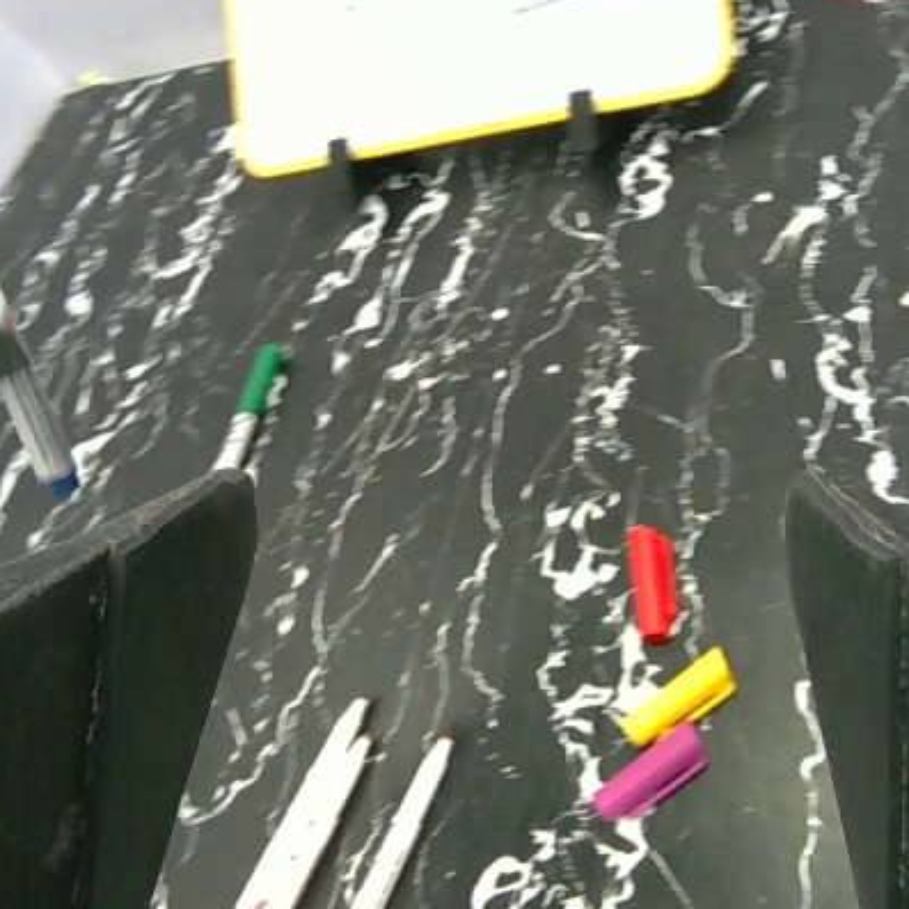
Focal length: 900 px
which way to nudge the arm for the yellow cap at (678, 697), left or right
Right.
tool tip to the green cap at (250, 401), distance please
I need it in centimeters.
34.8 cm.
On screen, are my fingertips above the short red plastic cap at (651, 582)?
Yes.
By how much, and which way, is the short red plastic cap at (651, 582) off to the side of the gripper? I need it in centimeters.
4.0 cm right.
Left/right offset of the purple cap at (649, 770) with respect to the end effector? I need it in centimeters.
3.5 cm right.
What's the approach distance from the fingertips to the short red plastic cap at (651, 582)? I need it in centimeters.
7.1 cm.
